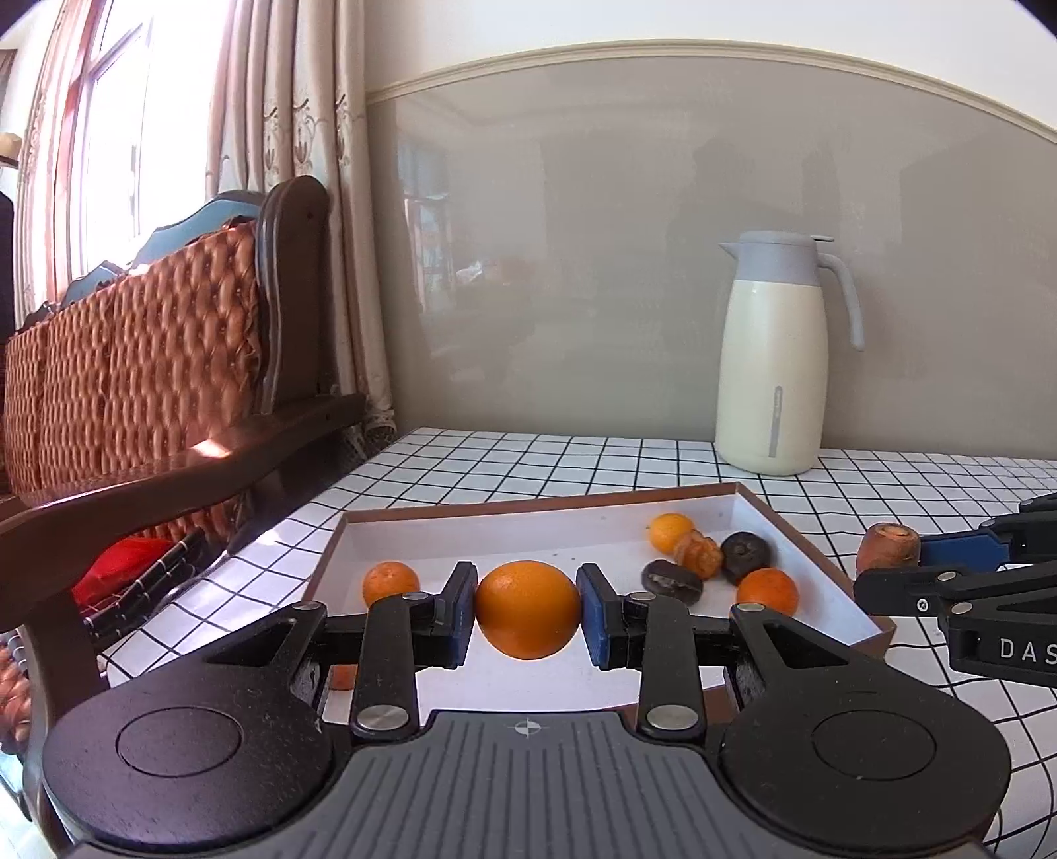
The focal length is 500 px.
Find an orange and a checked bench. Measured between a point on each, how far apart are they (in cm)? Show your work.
Orange: pixel (527, 608), depth ≈ 12.8 cm
Checked bench: pixel (529, 463), depth ≈ 58.8 cm
Gap across the image ≈ 3.3 cm
Depth gap = 58.8 - 12.8 = 46.0 cm
Total distance = √(gap across the image² + depth gap²) = √(3.3² + 46.0²) = 46.1 cm
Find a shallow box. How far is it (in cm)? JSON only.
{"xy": [820, 569], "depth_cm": 28.0}
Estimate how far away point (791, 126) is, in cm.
48.1
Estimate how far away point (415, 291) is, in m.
0.710
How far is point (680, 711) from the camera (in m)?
0.062
